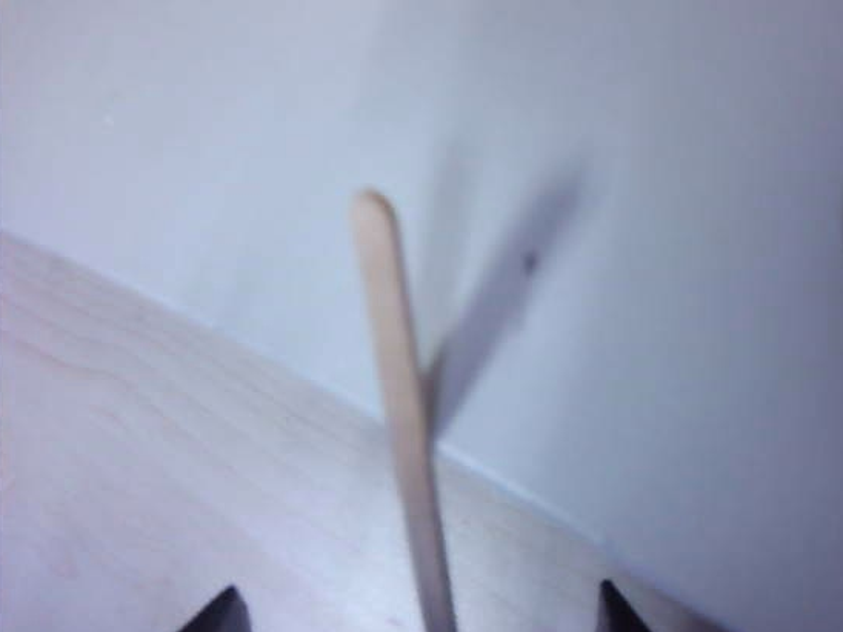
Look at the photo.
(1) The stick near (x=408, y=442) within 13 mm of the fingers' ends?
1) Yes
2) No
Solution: 2
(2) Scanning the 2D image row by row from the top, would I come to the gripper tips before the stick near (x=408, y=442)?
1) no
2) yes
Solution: 1
